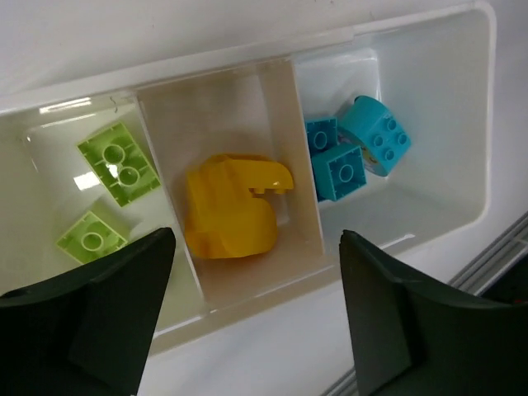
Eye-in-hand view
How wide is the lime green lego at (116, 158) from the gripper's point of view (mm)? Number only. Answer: 31
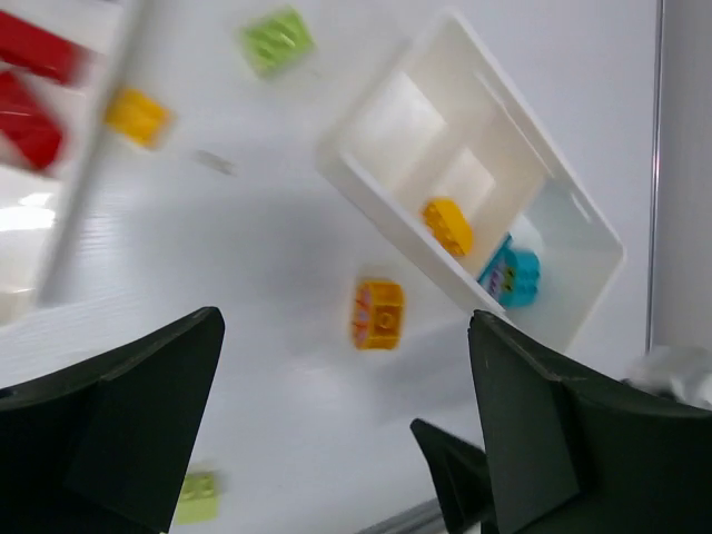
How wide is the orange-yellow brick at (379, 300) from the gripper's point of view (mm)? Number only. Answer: 47
